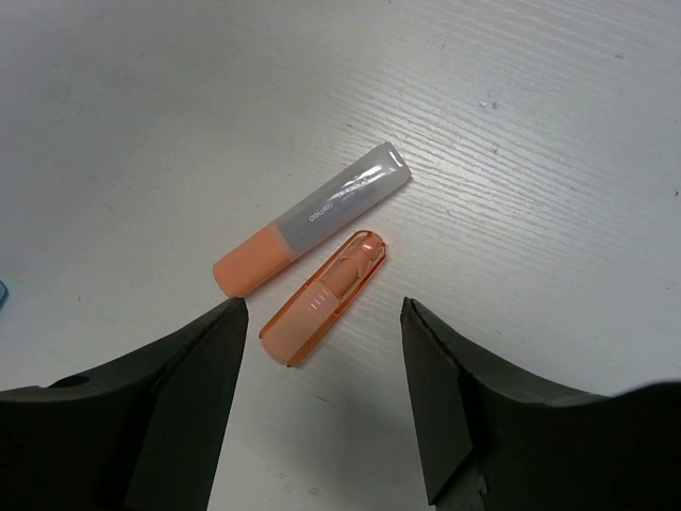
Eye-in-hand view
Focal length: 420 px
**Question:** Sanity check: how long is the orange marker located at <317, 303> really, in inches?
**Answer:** It's about 3.3 inches long.

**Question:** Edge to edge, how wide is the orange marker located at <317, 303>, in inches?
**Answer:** Maybe 1.0 inches.

